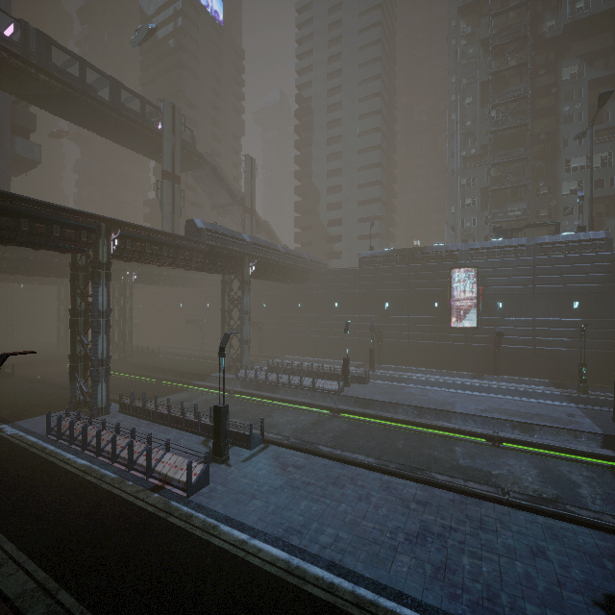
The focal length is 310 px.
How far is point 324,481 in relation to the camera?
1202 centimetres

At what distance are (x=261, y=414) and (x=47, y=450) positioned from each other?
39.9ft

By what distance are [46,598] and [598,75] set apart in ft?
211

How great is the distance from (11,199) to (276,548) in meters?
19.1

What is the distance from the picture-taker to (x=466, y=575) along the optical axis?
784 cm

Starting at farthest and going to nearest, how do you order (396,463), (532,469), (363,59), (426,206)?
(426,206), (363,59), (532,469), (396,463)

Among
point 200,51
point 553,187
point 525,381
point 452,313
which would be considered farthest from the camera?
point 200,51

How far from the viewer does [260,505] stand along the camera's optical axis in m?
10.5

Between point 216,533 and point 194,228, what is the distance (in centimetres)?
2172

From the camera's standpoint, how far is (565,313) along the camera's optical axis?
1150 inches

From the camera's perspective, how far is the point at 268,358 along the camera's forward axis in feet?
135

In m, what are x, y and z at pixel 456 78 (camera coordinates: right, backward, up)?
(23.90, -49.19, 36.66)

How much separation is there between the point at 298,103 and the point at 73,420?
65.3 m

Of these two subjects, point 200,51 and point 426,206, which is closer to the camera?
point 200,51

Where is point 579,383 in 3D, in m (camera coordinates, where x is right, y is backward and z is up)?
(22.00, -24.83, -6.17)

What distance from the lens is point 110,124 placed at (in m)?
32.6

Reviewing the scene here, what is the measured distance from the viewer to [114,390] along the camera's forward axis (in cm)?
2912

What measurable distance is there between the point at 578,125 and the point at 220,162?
5743cm

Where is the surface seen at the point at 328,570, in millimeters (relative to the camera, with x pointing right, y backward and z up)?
(535, -7961, -6804)

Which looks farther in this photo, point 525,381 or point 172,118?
point 172,118

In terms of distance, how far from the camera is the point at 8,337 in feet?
192

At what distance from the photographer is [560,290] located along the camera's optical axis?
29.2 metres

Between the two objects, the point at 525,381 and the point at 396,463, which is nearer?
the point at 396,463
